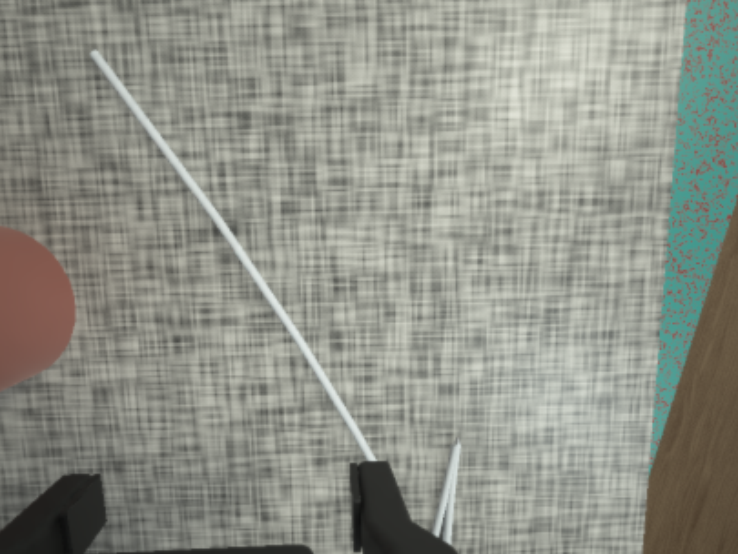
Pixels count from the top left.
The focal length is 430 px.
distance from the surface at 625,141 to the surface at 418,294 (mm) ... 120
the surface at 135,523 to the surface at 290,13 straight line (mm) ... 264
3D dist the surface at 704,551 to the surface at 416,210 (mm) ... 1250
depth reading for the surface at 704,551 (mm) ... 993
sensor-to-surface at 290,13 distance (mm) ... 196
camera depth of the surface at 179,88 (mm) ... 195
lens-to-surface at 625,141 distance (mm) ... 213
